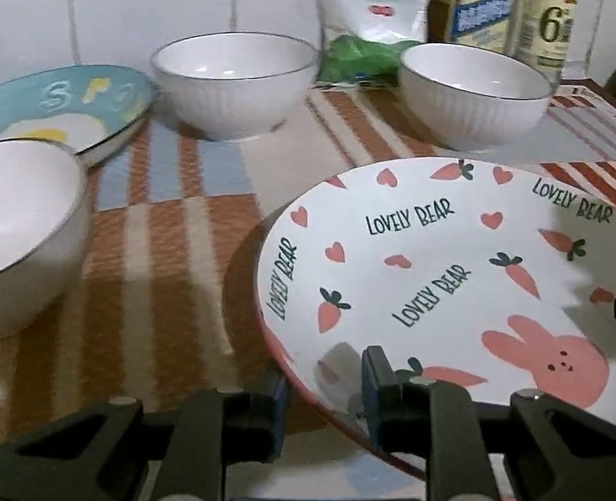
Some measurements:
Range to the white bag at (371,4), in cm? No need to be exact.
41
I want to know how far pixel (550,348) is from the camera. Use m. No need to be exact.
0.19
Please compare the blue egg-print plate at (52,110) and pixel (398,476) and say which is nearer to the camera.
pixel (398,476)
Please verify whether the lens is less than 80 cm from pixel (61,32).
yes
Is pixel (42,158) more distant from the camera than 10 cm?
yes
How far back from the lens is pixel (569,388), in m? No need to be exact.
0.17
